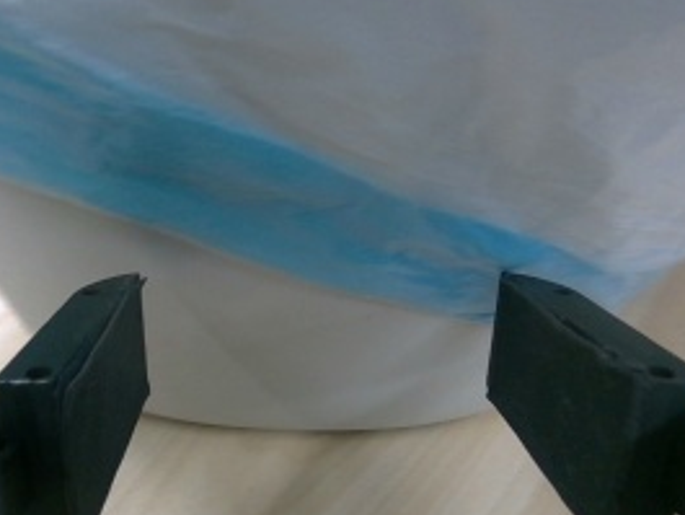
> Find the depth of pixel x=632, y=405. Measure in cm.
around 7.1 centimetres
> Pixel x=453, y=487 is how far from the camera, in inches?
around 6.3 inches
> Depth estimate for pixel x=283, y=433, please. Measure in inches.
around 6.6 inches
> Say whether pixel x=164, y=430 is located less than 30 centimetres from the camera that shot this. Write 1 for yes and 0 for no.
1
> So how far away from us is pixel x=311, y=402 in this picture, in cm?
around 15.9 centimetres
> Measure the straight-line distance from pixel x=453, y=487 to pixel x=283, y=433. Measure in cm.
around 5.1 centimetres
